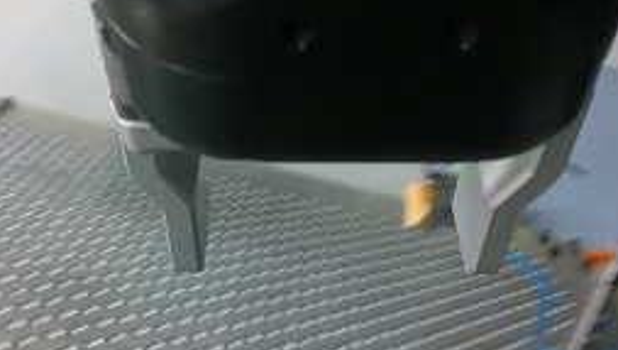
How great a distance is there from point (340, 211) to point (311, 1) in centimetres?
54.6

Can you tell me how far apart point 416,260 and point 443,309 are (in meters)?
0.070

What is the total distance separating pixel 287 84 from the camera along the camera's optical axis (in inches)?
3.53

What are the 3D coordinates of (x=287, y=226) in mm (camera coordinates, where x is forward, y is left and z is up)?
(568, 17, -39)

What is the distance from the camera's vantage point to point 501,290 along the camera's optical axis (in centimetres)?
55.9

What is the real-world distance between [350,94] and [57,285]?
362 mm

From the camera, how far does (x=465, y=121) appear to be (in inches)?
3.74

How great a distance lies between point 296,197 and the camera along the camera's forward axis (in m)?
0.631

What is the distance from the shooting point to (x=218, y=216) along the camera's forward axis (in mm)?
552

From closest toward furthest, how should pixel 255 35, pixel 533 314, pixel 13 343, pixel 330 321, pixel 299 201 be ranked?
1. pixel 255 35
2. pixel 13 343
3. pixel 330 321
4. pixel 533 314
5. pixel 299 201

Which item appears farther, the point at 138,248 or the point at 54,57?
the point at 54,57

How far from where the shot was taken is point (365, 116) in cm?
9.4

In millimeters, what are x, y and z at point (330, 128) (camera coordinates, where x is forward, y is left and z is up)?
(95, -3, 6)

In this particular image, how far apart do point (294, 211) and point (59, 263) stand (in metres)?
0.215

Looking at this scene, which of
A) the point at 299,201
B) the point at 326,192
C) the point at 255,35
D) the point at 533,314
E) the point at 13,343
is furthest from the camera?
the point at 326,192

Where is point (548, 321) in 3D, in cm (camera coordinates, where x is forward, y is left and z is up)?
(53.1, -17.0, -10.4)

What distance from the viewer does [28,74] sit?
3.591 ft

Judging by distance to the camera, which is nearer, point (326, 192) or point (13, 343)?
point (13, 343)

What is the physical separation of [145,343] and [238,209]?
204 mm

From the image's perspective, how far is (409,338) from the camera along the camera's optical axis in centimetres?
45.6

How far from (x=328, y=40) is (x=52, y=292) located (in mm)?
358

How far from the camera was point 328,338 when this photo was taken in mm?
432

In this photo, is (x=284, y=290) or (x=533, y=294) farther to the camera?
(x=533, y=294)
